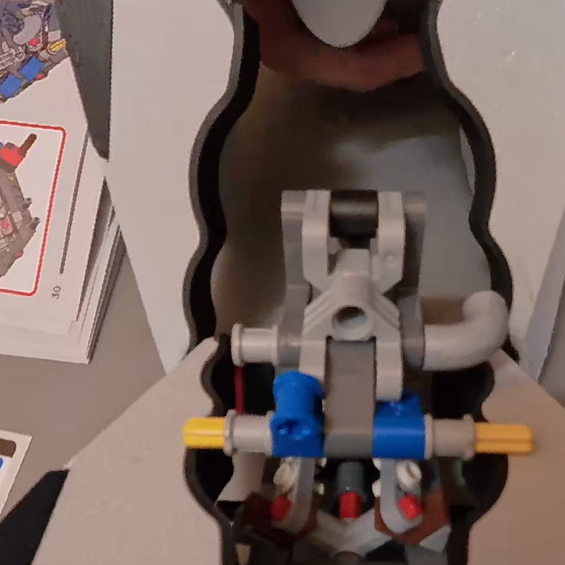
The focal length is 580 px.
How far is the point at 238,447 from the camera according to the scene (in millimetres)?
91

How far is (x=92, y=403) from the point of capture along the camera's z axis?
0.171 m

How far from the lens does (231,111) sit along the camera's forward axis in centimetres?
13.8

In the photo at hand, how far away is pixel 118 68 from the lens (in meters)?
0.135

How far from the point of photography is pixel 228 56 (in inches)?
5.16
